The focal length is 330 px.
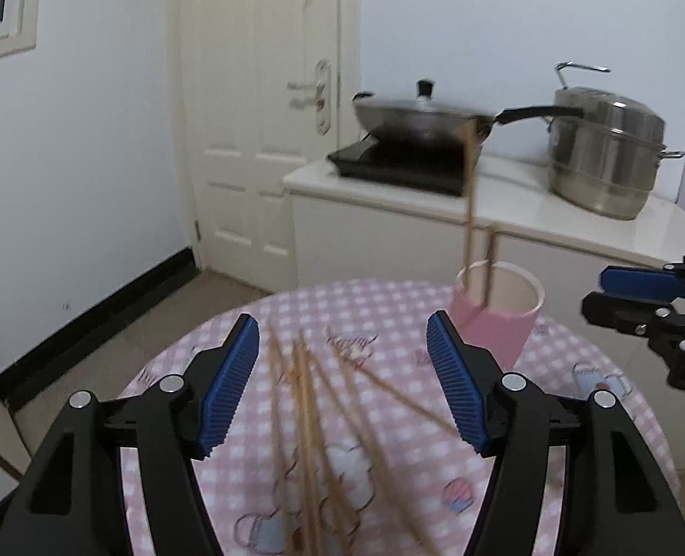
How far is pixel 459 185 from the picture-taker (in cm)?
52.9

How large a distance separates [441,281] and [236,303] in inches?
45.71

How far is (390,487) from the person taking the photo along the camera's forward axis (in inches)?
8.79

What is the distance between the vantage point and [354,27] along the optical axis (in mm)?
806

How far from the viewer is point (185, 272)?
1688 millimetres

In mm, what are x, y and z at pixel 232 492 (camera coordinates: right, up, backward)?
(-85, -173, -215)

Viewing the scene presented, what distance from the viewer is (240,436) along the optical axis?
261mm

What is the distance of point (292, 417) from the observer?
0.925 ft

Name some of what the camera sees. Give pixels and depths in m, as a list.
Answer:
- pink cup (495, 316): 0.236 m
- loose chopsticks (309, 419): 0.276 m
- round worktop (584, 386): 0.279 m

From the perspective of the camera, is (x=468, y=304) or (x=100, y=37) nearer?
(x=468, y=304)

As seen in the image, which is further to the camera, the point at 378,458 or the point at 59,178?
the point at 59,178

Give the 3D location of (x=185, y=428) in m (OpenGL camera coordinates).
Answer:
(-0.036, -0.036, -0.066)

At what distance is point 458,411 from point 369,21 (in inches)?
41.97

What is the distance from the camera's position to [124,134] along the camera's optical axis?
1142 millimetres

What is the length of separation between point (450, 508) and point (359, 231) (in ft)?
1.58

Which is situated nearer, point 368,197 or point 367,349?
point 367,349

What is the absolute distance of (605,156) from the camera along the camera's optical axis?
0.44 m

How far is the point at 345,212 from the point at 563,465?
1.696 feet
